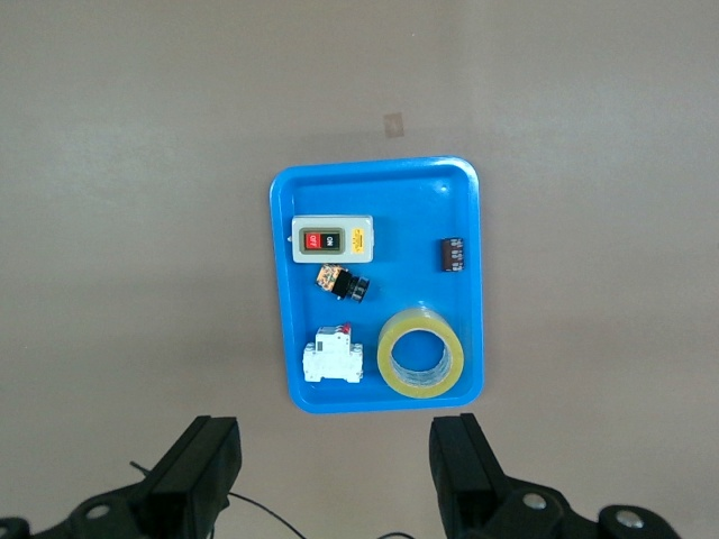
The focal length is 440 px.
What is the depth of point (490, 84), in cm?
55.1
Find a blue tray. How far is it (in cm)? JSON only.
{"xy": [422, 199], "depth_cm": 57.7}
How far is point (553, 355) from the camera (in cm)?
61.0
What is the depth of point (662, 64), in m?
0.543
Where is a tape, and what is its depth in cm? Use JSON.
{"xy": [420, 384], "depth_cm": 58.0}
